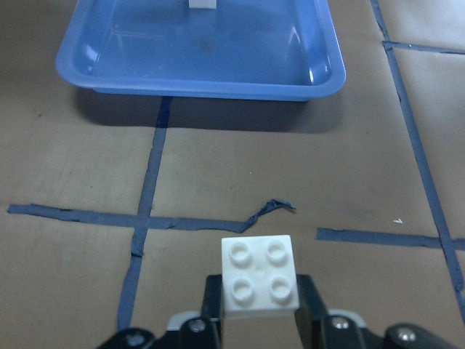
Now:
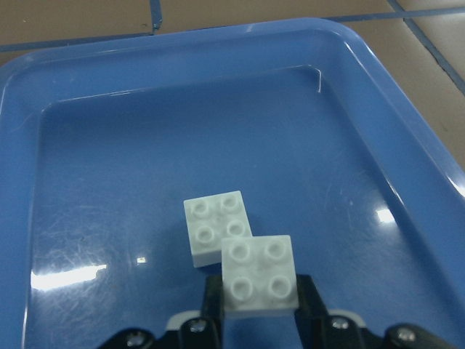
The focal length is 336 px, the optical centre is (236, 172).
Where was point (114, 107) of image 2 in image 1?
out of view
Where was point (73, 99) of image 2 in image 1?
out of view
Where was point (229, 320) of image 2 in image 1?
on the gripper
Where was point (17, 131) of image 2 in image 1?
out of view
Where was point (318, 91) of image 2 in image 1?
out of view
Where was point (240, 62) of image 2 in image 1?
out of view
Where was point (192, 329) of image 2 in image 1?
on the gripper
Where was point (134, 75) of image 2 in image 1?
out of view
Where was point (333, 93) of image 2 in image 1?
out of view
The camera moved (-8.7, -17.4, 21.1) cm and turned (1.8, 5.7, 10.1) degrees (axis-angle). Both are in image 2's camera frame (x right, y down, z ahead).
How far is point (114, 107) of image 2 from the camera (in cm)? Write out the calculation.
In image 1: out of view, so can't triangulate
Depth by eye ~ 24.6 cm
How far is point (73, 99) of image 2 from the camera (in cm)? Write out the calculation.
In image 1: out of view, so can't triangulate
Depth by eye ~ 24.8 cm
